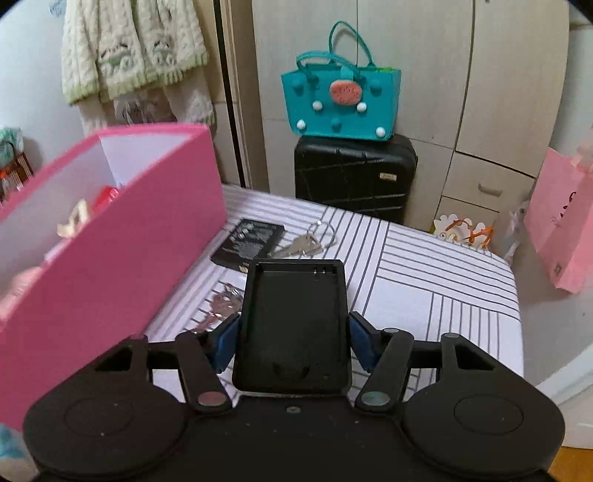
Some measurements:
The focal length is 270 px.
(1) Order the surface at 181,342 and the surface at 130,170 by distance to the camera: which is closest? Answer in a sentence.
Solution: It's the surface at 181,342.
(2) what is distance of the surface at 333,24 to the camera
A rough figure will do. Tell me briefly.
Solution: 617 mm from the camera.
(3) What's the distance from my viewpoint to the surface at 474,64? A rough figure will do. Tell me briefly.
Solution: About 533 mm from the camera.
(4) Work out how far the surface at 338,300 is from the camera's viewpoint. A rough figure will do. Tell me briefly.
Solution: About 143 mm.
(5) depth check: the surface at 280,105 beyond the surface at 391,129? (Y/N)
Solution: Y.
